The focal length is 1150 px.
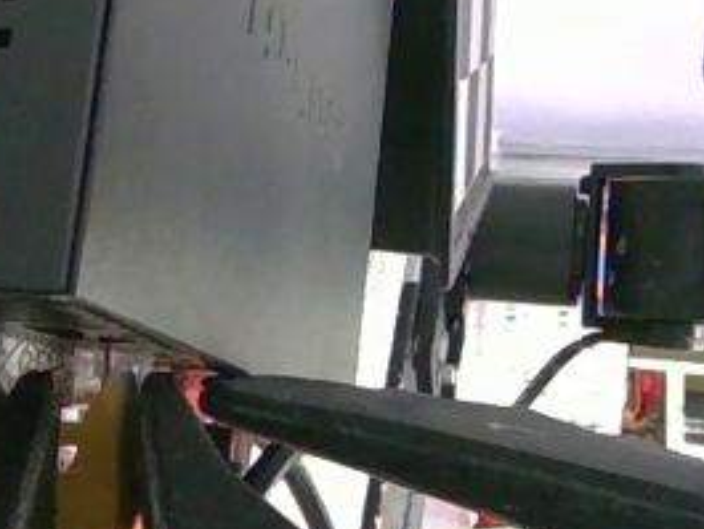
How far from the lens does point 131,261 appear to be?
115 mm

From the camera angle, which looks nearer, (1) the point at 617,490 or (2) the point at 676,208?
(1) the point at 617,490

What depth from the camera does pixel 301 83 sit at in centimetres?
18.6

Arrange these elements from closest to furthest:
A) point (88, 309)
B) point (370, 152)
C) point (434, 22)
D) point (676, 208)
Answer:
1. point (88, 309)
2. point (370, 152)
3. point (434, 22)
4. point (676, 208)

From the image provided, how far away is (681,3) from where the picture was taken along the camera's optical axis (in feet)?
2.910

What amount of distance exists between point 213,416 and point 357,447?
1.9 centimetres

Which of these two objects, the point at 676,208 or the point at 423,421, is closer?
the point at 423,421

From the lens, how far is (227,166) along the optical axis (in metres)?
0.145

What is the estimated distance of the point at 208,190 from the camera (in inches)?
5.48

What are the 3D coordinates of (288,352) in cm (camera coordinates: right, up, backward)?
(-1.1, -1.4, -18.5)

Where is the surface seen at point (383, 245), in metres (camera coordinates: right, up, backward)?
(0.007, 0.005, -0.309)

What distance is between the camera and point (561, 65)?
36.92 inches

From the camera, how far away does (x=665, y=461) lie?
0.494ft

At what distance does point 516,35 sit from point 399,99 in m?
0.646

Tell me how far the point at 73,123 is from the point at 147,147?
0.57 inches

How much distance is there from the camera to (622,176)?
1.927ft

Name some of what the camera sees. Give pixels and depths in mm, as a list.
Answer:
- yellow plug (94, 506): 133 mm

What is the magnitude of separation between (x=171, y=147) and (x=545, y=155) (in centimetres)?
91.2
